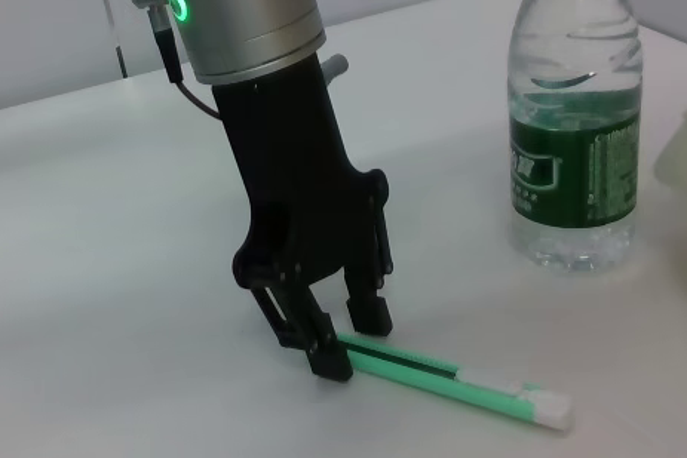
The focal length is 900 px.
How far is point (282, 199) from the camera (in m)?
0.367
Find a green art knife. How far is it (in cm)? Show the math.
Pixel: (457, 384)
Edges: (347, 351), (570, 416)
Apparent span = sqrt((570 - 347)^2 + (416 - 351)^2) = 232 px
Real span ≈ 10.1 cm
Distance = focal length * real span / apparent span = 900 * 10.1 / 232 = 39.2 cm
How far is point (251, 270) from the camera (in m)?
0.375
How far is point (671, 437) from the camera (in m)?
0.357
